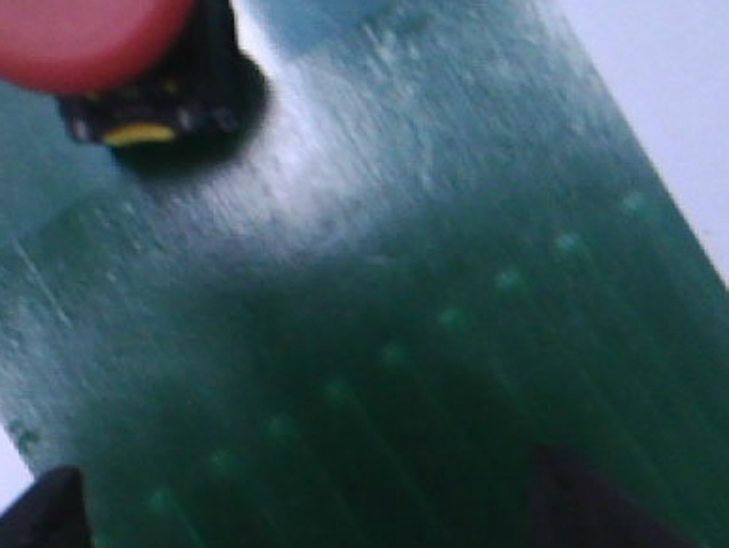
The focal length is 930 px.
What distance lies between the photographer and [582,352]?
0.644ft

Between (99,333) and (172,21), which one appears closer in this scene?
(172,21)

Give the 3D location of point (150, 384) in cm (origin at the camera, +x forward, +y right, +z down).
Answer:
(19.3, -4.5, 2.3)

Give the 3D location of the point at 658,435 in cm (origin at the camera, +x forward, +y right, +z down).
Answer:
(19.7, 6.0, 3.3)

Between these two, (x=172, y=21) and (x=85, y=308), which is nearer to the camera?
(x=172, y=21)

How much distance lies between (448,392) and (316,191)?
5.0 centimetres

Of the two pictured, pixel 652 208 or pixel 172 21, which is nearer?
pixel 172 21

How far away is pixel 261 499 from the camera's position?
19.5 cm

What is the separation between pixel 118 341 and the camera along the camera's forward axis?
0.631ft

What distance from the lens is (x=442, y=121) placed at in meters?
0.194

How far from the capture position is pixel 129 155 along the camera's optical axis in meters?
0.192

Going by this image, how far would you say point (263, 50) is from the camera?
0.193 m

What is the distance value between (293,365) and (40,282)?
56 mm

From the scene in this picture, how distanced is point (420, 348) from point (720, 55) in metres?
0.136

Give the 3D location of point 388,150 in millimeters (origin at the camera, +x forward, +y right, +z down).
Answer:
(194, 5, -26)

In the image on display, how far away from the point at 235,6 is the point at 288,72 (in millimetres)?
17

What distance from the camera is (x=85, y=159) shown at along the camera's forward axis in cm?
19.1

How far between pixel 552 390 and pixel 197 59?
0.333 feet

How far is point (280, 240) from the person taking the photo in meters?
0.194

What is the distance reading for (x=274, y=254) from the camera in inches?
7.62

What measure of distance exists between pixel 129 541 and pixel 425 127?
107 mm
